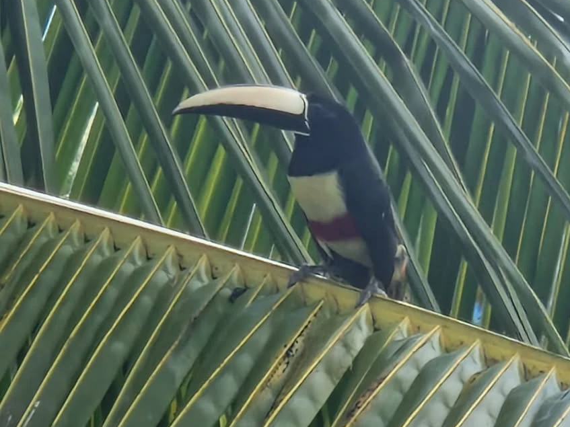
- What distance is the toucan from the camera at? Answer in a sentence.
- The toucan appears at a camera distance of 123cm.
- Please report the distance between the lens and the spot at (148, 386). Answer in a sentence.
- The distance from the camera to the spot at (148, 386) is 78cm.
- For this image, determine the depth of the spot at (302, 362). Answer in a sentence.
- Measured from the camera, the spot at (302, 362) is 80cm away.
- In this picture, how far from the camera is the spot at (485, 341)? Answer in a sentence.
- The z-distance from the camera to the spot at (485, 341) is 81cm.
- Taking depth into account, what's the distance between the toucan at pixel (325, 181) and the spot at (148, 386)? Answer in a sentence.
- The toucan at pixel (325, 181) and the spot at (148, 386) sit about 48cm from each other.
